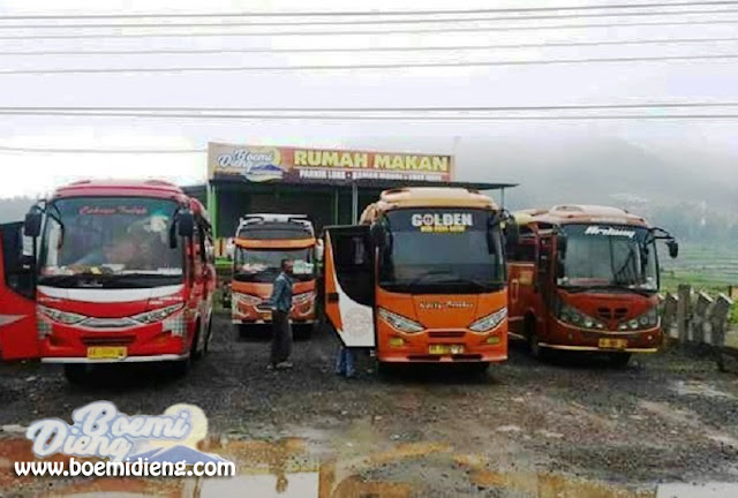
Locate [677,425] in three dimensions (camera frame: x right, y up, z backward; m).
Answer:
(3.59, -2.06, -9.56)

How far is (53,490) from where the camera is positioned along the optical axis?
664cm

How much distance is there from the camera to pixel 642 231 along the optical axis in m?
14.5

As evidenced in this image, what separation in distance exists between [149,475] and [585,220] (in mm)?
9745

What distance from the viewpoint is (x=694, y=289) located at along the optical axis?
18.7 metres

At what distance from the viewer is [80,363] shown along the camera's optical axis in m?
11.2

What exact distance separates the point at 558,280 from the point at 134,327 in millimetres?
7378

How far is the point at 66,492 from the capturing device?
6.59 meters

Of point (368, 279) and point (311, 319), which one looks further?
point (311, 319)

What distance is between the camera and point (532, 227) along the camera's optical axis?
16.4 metres

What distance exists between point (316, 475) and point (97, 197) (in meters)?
5.86

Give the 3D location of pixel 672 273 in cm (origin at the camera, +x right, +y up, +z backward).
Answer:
(989, -81, -2678)

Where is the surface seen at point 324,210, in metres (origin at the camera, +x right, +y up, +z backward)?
(-1.98, 1.72, -36.72)

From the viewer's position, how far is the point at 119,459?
7578mm

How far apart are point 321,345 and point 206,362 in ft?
12.7

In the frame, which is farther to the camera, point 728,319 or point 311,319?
point 311,319

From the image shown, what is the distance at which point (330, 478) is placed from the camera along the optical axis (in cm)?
707

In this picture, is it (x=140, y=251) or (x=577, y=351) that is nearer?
(x=140, y=251)

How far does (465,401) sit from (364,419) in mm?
1809

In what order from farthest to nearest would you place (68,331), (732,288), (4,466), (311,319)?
1. (732,288)
2. (311,319)
3. (68,331)
4. (4,466)

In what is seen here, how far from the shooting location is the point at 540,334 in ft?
49.8

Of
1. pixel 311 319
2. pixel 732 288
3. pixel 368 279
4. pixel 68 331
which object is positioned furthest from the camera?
pixel 732 288

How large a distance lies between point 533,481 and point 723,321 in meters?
10.2
